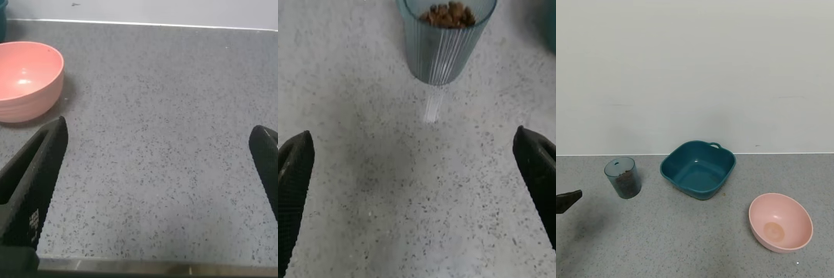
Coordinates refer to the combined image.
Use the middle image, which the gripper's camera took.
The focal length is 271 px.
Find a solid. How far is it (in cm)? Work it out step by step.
Pixel: (447, 13)
Endpoints: (422, 14), (472, 14)
Size in the image = 472 - 422 = 50 px
Actual size: about 5.9 cm
Depth = focal length * actual size / size in the image = 271 * 5.9 / 50 = 32.0 cm
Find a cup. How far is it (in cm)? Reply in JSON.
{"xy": [446, 46], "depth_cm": 25.8}
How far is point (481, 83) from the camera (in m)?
0.335
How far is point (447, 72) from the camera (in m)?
0.308
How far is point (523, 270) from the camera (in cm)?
27.1
